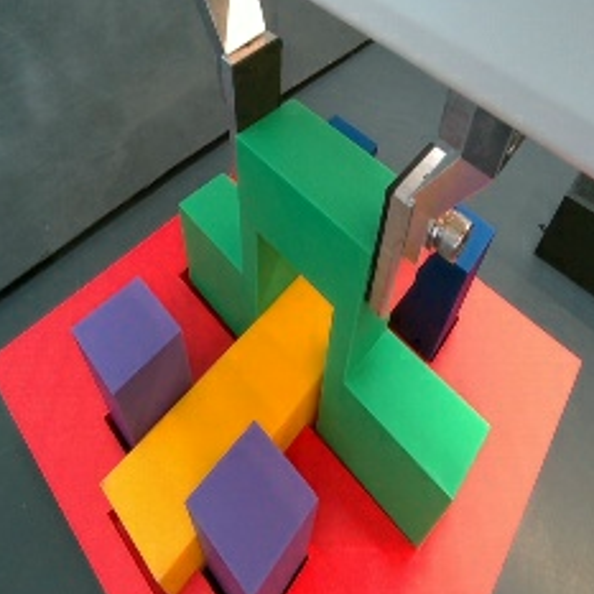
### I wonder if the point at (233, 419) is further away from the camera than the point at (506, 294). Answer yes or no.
No.

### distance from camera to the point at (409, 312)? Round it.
I'd say 0.21m.

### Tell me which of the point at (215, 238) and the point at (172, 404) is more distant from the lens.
That's the point at (215, 238).

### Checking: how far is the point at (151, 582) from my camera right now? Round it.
I'd say 0.18m.

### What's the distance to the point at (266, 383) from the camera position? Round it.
0.17m, roughly.

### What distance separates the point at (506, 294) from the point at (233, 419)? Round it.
I'd say 0.25m.

